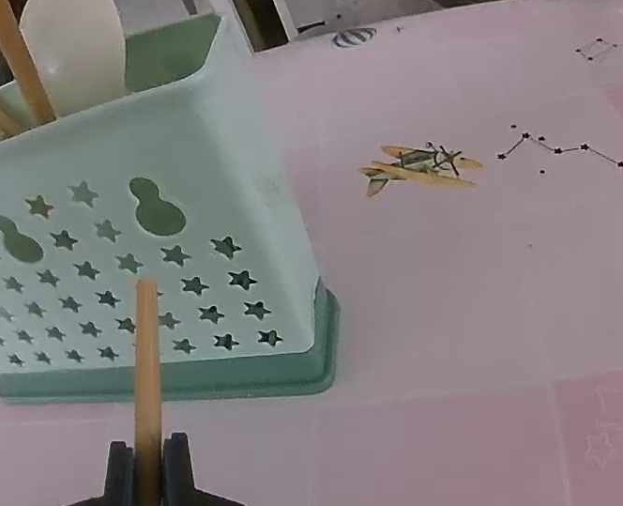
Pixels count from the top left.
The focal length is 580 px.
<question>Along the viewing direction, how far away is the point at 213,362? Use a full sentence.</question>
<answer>The camera sees the point at 213,362 at a depth of 235 mm.</answer>
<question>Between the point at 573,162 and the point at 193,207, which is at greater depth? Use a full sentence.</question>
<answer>Seen from the camera, of the point at 573,162 and the point at 193,207 the further one is the point at 573,162.</answer>
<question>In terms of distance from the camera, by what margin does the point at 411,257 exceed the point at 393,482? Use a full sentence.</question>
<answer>Along the optical axis, the point at 411,257 is offset behind the point at 393,482 by 81 mm.</answer>
